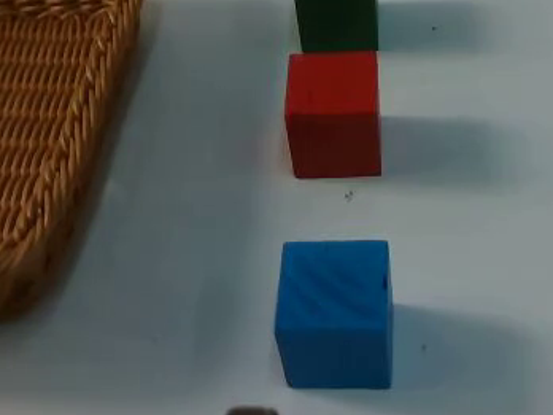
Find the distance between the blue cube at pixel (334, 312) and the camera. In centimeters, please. It's roughly 41.7 centimeters from the lens.
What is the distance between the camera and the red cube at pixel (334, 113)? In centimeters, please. I'd say 50.2 centimeters.
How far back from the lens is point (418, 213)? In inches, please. Depth: 20.4 inches.
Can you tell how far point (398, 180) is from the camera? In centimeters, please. 53.7 centimeters.
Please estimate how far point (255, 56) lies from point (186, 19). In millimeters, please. It comes to 65 millimeters.
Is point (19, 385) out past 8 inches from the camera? yes
